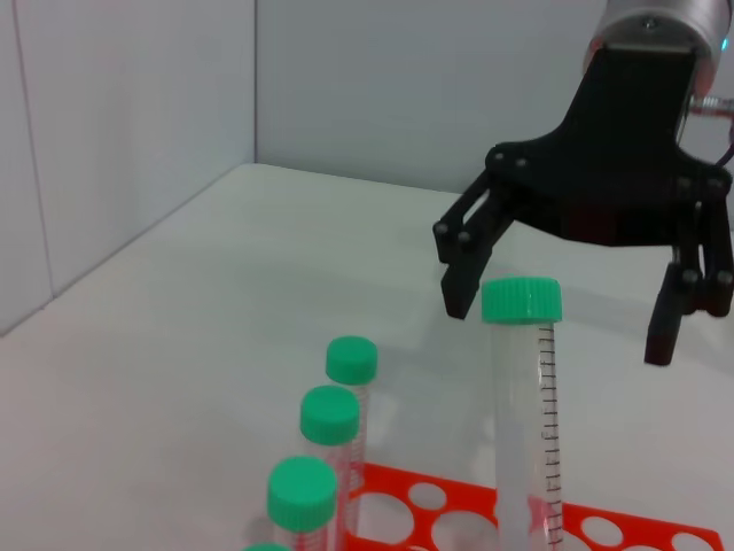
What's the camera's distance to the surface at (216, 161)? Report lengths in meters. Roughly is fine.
roughly 0.75 meters
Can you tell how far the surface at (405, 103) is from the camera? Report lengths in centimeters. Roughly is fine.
roughly 78 centimeters
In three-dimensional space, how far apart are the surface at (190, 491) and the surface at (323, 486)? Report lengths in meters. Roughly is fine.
roughly 0.18 meters
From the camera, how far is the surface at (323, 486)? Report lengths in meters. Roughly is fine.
roughly 0.21 meters
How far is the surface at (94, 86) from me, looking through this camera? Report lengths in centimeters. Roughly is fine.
roughly 51 centimeters
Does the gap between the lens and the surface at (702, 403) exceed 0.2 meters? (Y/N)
Y
